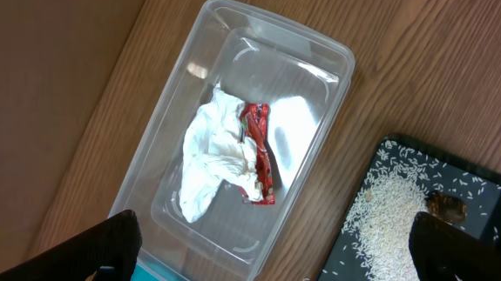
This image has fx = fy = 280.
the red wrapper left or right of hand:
left
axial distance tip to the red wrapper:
0.285 m
